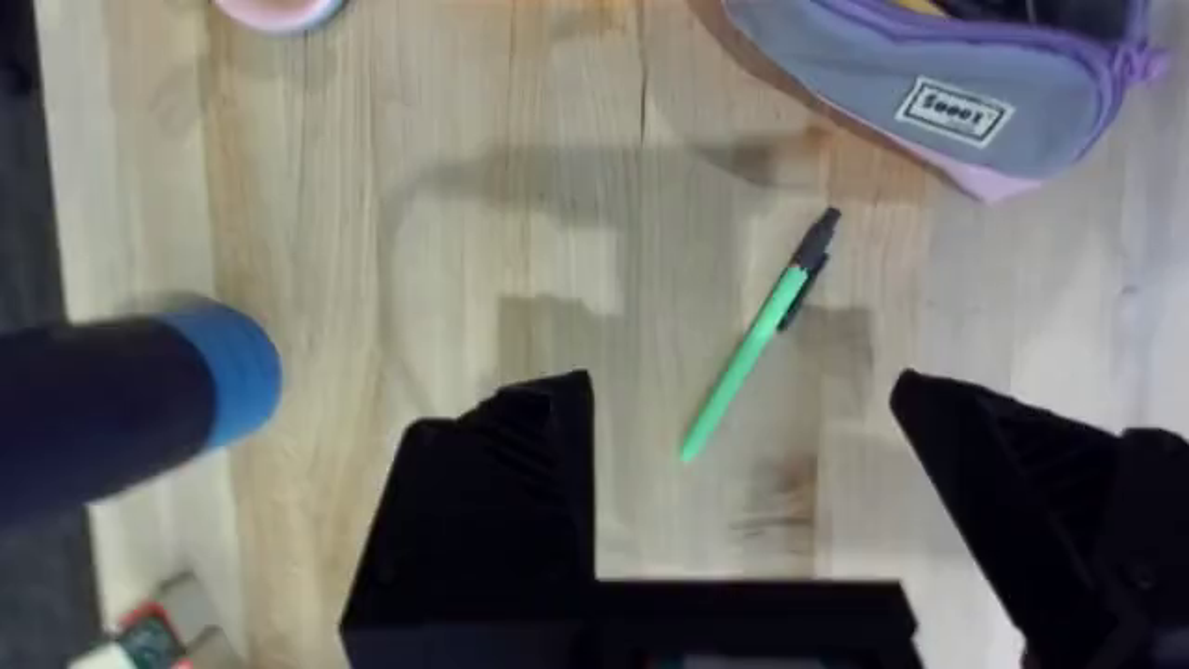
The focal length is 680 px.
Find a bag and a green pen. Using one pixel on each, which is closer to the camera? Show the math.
Bag: pixel (931, 84), depth ≈ 26.5 cm
Green pen: pixel (751, 339), depth ≈ 33.7 cm
Comparison: 26.5 < 33.7
Closer to the camera: bag
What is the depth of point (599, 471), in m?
0.360
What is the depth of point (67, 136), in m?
0.360
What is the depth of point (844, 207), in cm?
33.2
